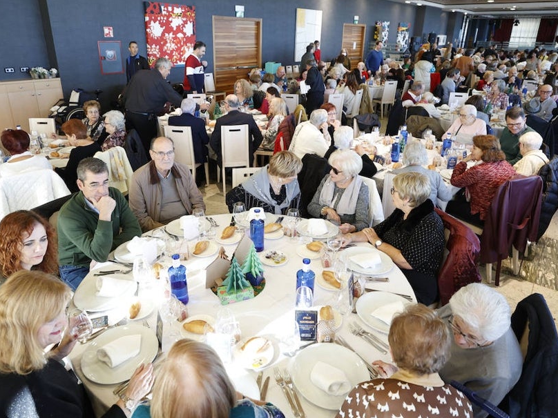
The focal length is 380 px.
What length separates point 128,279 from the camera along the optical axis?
6.62ft

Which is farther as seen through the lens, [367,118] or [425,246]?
[367,118]

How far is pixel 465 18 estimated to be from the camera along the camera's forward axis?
2572 centimetres

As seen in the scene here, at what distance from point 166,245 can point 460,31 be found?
96.9 feet

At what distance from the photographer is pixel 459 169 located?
3.62 meters

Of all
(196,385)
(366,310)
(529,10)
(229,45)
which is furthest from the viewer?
(529,10)

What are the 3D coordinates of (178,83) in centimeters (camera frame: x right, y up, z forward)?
(-220, 274, 794)

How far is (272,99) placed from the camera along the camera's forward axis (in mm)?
5574

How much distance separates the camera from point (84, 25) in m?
6.44

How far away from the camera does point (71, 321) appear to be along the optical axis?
1641 millimetres

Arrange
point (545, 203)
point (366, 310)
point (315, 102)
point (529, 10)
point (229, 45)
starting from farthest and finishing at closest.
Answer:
1. point (529, 10)
2. point (229, 45)
3. point (315, 102)
4. point (545, 203)
5. point (366, 310)

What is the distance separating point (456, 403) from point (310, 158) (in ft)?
8.04

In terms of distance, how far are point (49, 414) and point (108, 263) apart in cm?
102

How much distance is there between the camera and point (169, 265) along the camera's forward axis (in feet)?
6.78

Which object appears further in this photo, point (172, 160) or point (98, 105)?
point (98, 105)

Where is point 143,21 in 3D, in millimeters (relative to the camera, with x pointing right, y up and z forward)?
(-2810, 3880, 7365)

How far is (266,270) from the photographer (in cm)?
214

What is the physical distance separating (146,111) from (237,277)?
4.36m

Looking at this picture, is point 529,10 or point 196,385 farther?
point 529,10

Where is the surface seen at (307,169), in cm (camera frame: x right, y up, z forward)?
(25, 37, 349)

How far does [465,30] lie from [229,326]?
3146cm

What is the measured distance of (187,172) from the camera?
3.13 meters

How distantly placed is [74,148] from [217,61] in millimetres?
6696
